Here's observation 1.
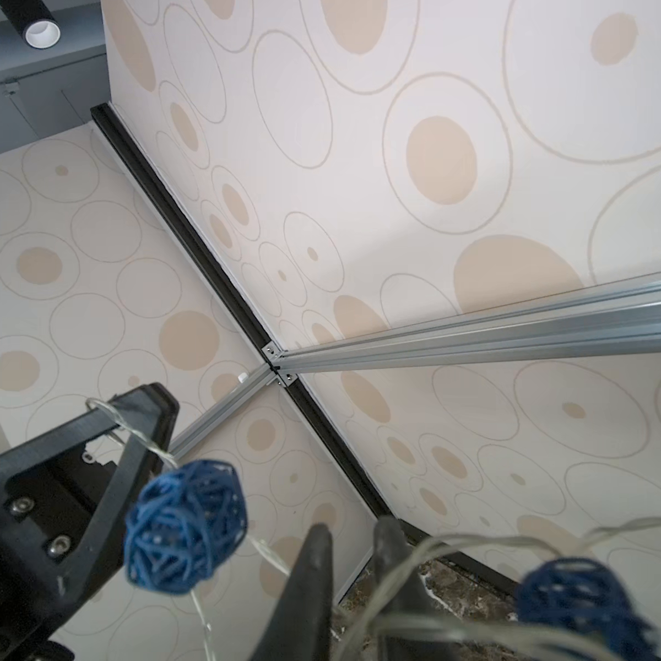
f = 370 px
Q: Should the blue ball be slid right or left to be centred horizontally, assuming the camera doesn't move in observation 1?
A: Right
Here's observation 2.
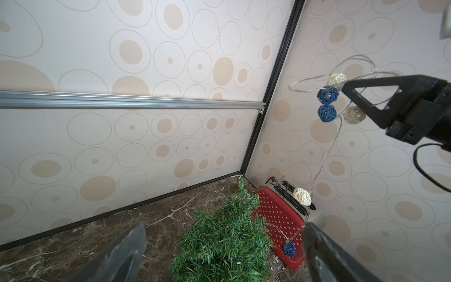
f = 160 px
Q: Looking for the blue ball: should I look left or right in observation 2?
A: Right
